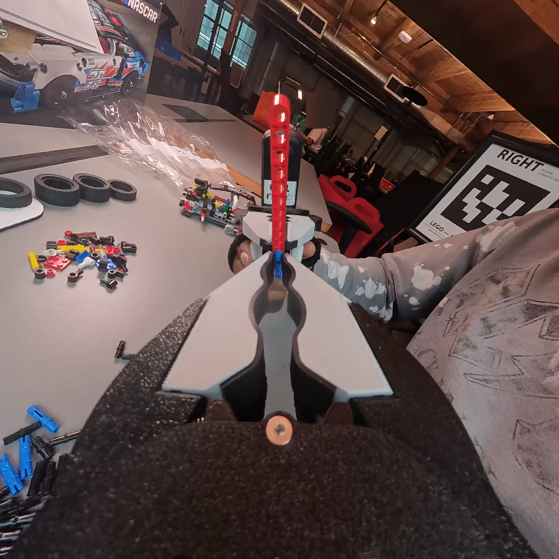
Which is at less depth: the spot at column 389, row 200 or the spot at column 111, row 356? Reply in plain English.
Out of the spot at column 389, row 200 and the spot at column 111, row 356, closest to the camera is the spot at column 111, row 356.
Is the spot at column 544, row 64 nearer to the camera than the spot at column 25, row 24, or the other way round? Reply in plain English.
In the comparison between the spot at column 25, row 24 and the spot at column 544, row 64, the closer to the camera is the spot at column 25, row 24.
Find the distance between the spot at column 544, row 64 and the spot at column 111, row 356. Reply in plain English.
The segment joining the spot at column 544, row 64 and the spot at column 111, row 356 has a length of 5105 mm.
Is the spot at column 2, row 447 farther from the camera than the spot at column 396, row 426? Answer yes or no.
Yes.
What's the distance from my viewpoint to the spot at column 510, row 100? Reply in plain English.
The z-distance from the camera to the spot at column 510, row 100 is 3265 mm.
